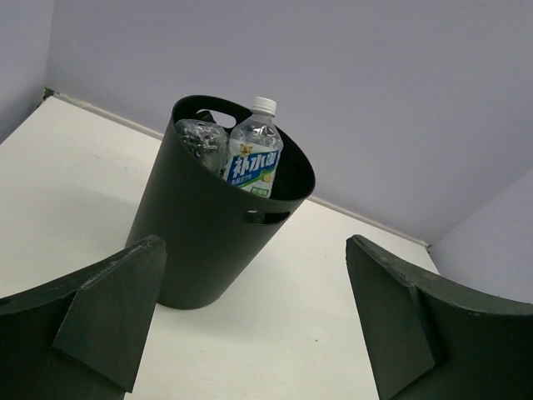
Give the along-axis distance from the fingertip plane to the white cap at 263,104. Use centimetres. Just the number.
25.7

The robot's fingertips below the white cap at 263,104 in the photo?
yes

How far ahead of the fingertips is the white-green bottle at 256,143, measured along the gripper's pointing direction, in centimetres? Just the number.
22.1

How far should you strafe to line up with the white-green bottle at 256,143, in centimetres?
left 0.9

